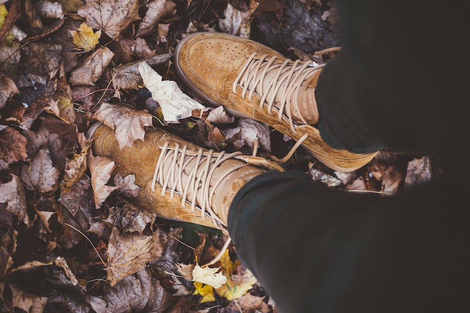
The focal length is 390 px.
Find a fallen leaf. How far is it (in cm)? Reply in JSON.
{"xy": [167, 95], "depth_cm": 51.9}
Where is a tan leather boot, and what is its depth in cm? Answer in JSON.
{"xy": [259, 89], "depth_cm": 51.4}
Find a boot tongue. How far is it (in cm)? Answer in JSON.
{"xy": [296, 104], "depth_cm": 46.9}
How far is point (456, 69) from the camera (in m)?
0.298
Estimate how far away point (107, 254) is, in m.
0.492
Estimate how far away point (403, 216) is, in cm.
29.0
